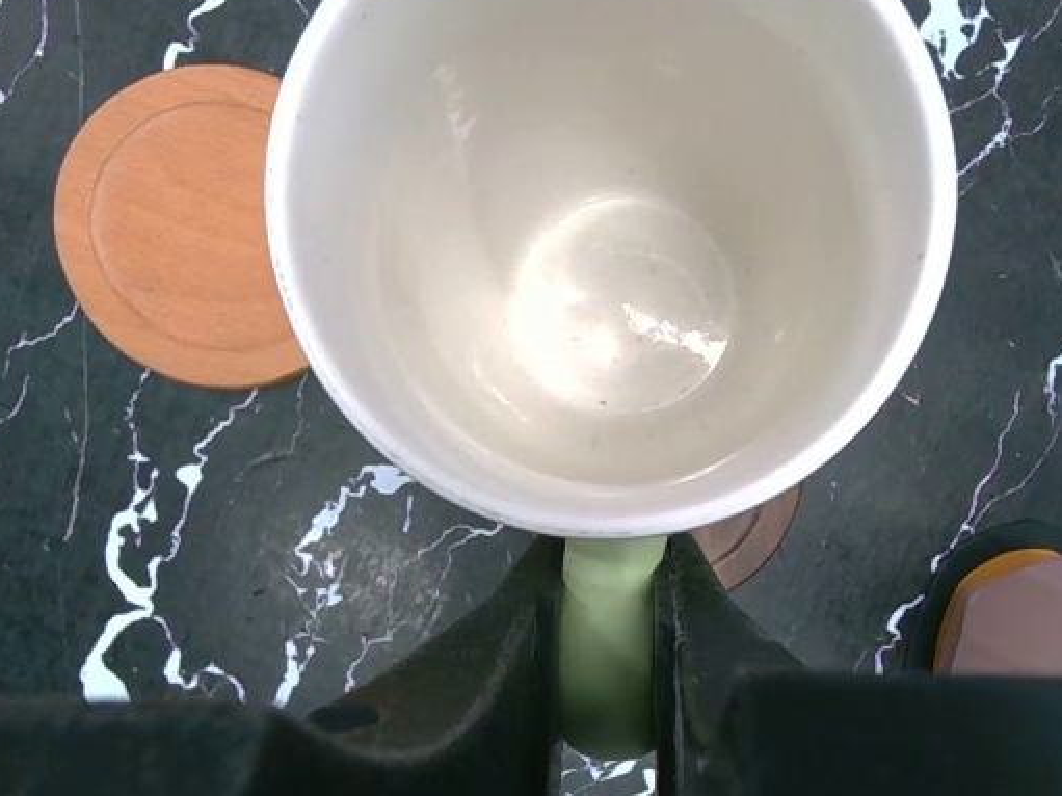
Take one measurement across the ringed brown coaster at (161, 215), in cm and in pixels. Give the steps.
True size ≈ 8.5 cm
Edges: (157, 74), (189, 382)
Size in pixels = √((189 - 157)² + (382 - 74)²) = 310 px
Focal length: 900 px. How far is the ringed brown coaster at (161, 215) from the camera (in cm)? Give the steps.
Distance from the camera = focal length · true size / size in pixels = 900 · 8.5 / 310 = 24.7 cm
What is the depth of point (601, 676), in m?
0.12
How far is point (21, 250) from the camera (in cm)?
25.1
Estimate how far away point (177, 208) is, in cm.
25.0
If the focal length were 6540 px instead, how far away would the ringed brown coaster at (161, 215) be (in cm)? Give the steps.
Distance from the camera = focal length · true size / size in pixels = 6540 · 8.5 / 310 = 179.3 cm
